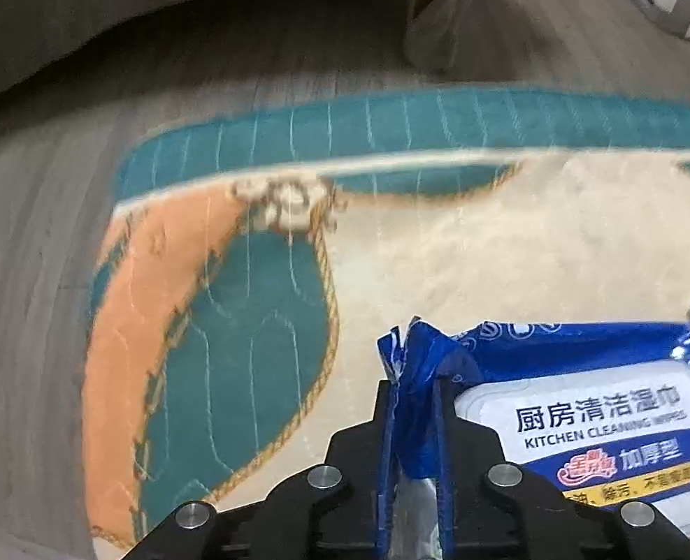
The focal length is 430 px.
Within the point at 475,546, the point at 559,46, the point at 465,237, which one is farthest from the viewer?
the point at 559,46

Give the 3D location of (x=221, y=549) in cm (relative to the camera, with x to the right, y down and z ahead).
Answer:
(-2.5, 4.8, 6.5)

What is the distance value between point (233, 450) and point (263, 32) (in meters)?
0.706

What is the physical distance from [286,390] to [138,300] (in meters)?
0.080

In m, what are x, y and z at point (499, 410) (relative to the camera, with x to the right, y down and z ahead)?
(0.046, 0.040, 0.122)

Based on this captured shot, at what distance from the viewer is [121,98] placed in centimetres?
61.3

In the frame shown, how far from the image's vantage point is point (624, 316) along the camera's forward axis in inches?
6.42

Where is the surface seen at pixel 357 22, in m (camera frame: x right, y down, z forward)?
(0.005, -0.439, 0.644)

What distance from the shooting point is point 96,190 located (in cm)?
52.9

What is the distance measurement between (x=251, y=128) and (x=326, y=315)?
0.353ft

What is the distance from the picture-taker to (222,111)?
567 millimetres

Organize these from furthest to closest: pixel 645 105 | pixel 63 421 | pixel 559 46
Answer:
1. pixel 559 46
2. pixel 63 421
3. pixel 645 105

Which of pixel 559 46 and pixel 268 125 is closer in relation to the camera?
pixel 268 125

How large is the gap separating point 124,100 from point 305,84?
316mm

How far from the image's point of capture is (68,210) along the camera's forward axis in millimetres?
520

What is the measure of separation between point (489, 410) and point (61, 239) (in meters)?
0.587

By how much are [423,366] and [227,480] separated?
91 mm

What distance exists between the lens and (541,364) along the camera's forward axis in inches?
5.28

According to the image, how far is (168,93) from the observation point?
0.599 metres

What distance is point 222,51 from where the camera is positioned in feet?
2.087

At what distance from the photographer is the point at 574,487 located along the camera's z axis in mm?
96

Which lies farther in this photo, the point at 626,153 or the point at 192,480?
the point at 626,153

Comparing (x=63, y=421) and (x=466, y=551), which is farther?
(x=63, y=421)
